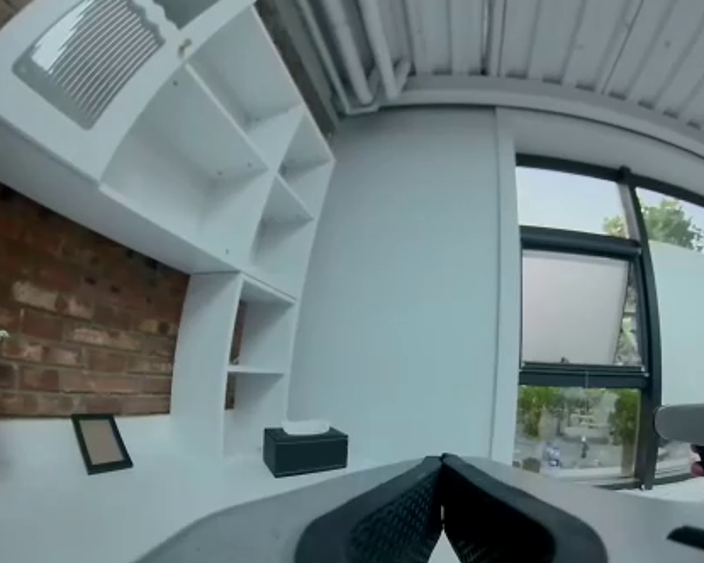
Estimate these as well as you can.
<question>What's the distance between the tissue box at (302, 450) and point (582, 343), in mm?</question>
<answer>approx 1552 mm</answer>
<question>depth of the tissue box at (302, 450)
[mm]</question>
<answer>It's 572 mm away.</answer>
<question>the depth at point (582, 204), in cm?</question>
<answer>That's 131 cm.</answer>
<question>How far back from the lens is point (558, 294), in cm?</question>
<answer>That's 121 cm.</answer>
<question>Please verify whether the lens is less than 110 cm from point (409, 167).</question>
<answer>no</answer>
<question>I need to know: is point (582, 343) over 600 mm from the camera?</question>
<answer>yes</answer>
